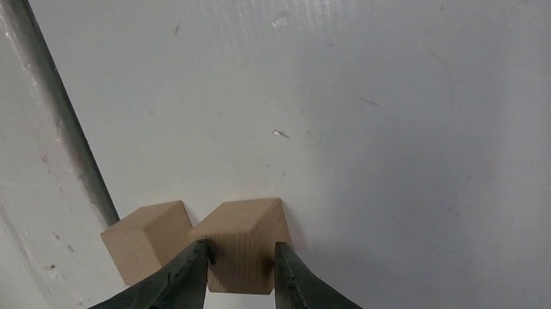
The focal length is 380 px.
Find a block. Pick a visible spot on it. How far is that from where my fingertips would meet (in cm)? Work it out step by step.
Where the fingertips would meet: pixel (239, 249), depth ≈ 14.9 cm
Block: pixel (242, 231), depth ≈ 14.3 cm
Forward = object depth − fingertip depth = 14.3 − 14.9 = -0.6 cm
Right of the fingertips ≈ 0.1 cm
Down from the fingertips ≈ -0.8 cm
Total distance = √(forward² + right² + down²) = √((-0.6)² + 0.1² + (-0.8)²) = 1.0 cm
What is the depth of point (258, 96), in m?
0.145
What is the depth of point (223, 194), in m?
0.172
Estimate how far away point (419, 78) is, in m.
0.119
